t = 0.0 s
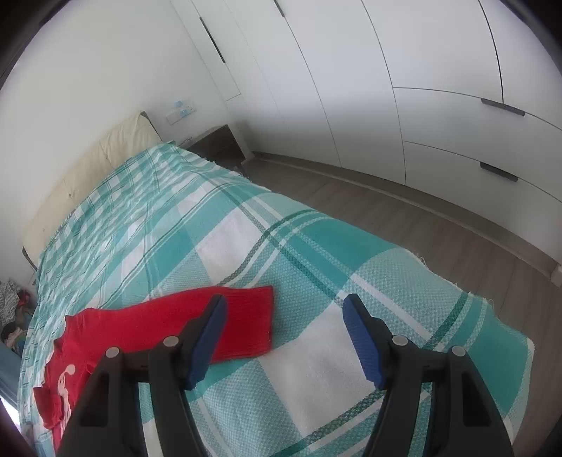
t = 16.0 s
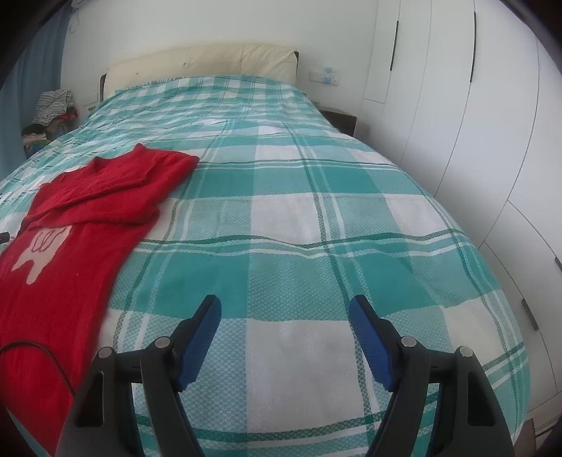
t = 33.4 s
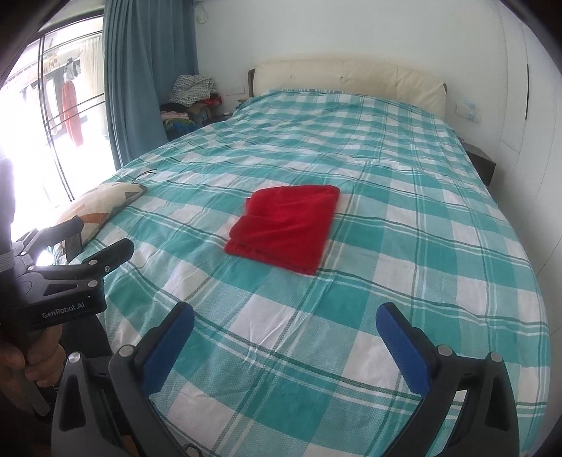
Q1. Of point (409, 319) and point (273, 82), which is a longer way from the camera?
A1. point (273, 82)

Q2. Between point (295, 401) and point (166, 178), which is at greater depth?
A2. point (166, 178)

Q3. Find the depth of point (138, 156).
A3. 151.8 cm

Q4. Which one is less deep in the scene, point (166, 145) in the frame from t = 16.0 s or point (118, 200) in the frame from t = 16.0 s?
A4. point (118, 200) in the frame from t = 16.0 s

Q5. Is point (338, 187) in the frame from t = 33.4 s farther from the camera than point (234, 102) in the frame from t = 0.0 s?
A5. no

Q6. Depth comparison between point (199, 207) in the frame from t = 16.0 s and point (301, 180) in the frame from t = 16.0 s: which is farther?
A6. point (301, 180) in the frame from t = 16.0 s

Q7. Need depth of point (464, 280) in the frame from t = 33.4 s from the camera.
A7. 30.5 cm

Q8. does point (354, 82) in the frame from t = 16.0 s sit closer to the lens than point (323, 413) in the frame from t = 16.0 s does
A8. no

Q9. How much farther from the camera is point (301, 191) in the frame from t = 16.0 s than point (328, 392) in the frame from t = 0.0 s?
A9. 15.5 cm

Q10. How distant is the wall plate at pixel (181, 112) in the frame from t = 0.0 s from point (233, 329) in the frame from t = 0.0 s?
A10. 186.5 cm

